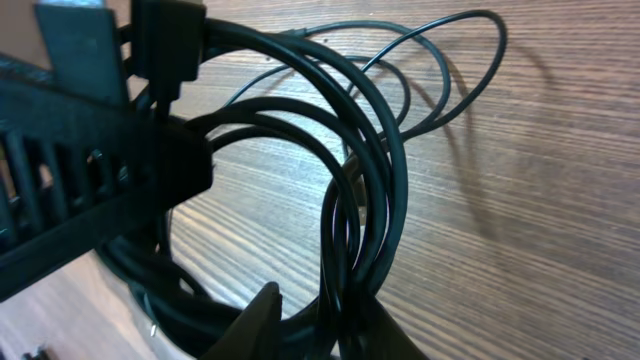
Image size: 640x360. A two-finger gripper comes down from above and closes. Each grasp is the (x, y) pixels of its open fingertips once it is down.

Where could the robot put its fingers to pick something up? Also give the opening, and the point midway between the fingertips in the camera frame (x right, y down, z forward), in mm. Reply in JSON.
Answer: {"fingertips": [[465, 78], [517, 94]], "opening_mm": 28, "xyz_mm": [94, -50, 174]}

